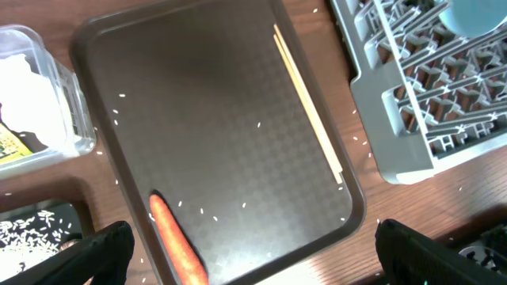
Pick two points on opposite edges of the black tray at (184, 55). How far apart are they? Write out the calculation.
Actual span ~ 30.2 cm
Edge pixels: (116, 173), (319, 93)
Span in the image = sqrt((319 - 116)**2 + (173 - 93)**2) = 218 px
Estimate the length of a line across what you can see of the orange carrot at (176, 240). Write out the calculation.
Actual span ~ 2.5 cm
Edge pixels: (166, 246), (185, 237)
Span in the image = sqrt((185 - 166)**2 + (246 - 237)**2) = 21 px
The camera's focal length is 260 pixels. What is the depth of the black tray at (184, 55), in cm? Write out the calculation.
Distance = focal length * actual span / span in the image = 260 * 30.2 / 218 = 36.0 cm
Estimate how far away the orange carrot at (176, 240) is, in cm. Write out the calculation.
Distance = focal length * actual span / span in the image = 260 * 2.5 / 21 = 31.0 cm
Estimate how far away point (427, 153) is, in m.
0.302
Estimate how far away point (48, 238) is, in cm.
31.3
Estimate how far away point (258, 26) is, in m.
0.382
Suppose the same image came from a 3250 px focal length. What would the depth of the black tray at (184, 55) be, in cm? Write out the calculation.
Distance = focal length * actual span / span in the image = 3250 * 30.2 / 218 = 450.2 cm
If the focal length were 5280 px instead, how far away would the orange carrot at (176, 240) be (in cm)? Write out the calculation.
Distance = focal length * actual span / span in the image = 5280 * 2.5 / 21 = 628.6 cm
